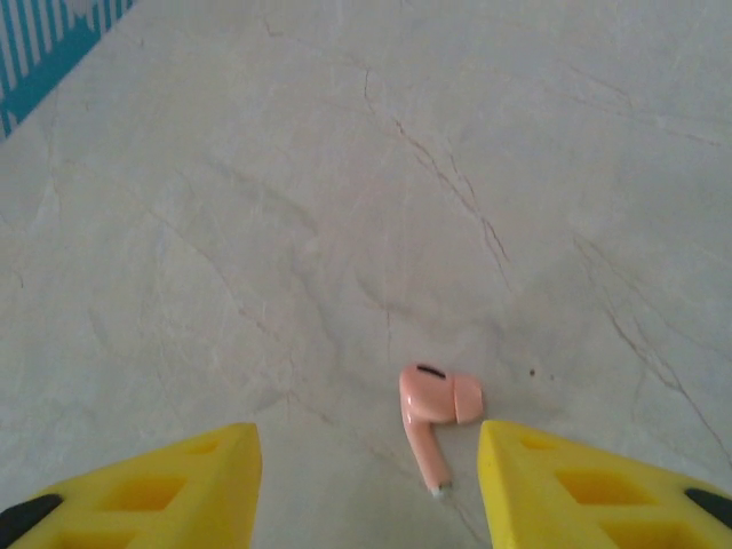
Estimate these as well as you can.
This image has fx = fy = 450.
Camera distance of pixel [174, 148]? Use cm.
21.0 cm
Tell me by how much pixel [253, 203] is farther from the camera than the loose earbud at [432, 418]. Use cm.
6.4 cm
What's the camera depth reading for the marbled tabletop at [343, 172]? Use cm.
17.0 cm
So how far away from us is pixel [256, 412] in this picture? Use cm.
14.2 cm
